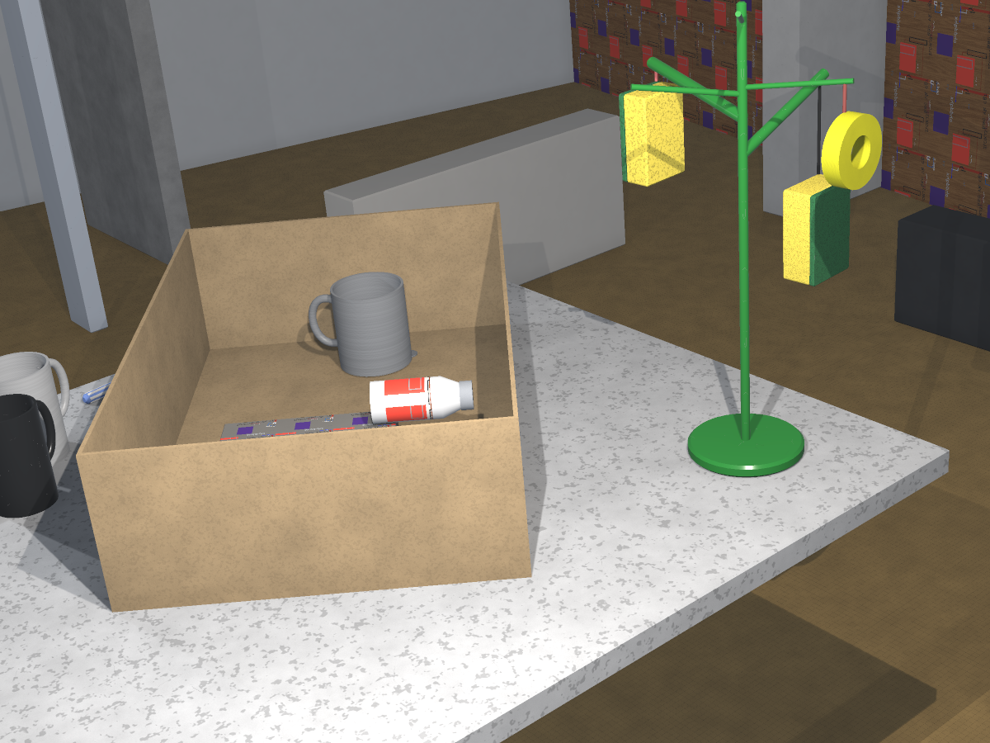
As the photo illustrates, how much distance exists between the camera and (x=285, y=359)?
1.877 metres

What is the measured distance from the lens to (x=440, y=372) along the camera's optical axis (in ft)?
5.916

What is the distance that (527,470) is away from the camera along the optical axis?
5.156ft

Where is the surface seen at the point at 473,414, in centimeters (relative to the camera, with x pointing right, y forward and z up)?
(-2.5, 169.3, -5.0)

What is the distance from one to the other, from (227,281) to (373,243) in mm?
196

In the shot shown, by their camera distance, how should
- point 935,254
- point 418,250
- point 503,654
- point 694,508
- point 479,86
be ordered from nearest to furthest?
point 503,654 → point 694,508 → point 418,250 → point 935,254 → point 479,86

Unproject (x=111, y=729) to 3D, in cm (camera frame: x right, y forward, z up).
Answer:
(-32.2, 123.0, -30.1)

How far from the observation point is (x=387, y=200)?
133.71 inches

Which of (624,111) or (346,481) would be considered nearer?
(346,481)

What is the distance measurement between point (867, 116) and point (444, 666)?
63.5cm

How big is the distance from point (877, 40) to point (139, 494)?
3148mm

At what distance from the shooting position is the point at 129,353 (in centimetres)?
151.8

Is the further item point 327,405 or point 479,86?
point 479,86

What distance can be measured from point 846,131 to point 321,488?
0.582 m

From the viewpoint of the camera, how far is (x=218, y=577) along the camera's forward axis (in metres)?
1.376

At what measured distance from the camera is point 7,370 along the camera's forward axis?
1.685 meters

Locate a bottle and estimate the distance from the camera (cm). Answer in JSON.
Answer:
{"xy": [418, 399], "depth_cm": 147.1}

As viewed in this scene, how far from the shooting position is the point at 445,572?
4.528ft

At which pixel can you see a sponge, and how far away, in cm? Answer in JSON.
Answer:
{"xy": [651, 134], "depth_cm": 150.7}
